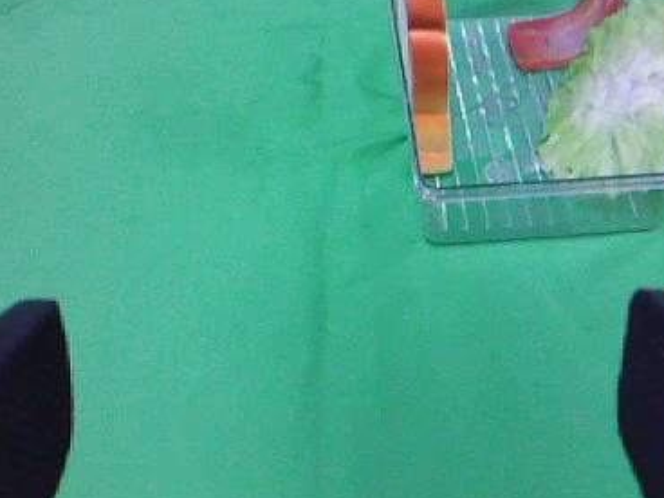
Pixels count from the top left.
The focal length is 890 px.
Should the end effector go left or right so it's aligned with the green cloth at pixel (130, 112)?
Left

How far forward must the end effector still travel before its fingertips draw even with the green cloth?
About 15.6 in

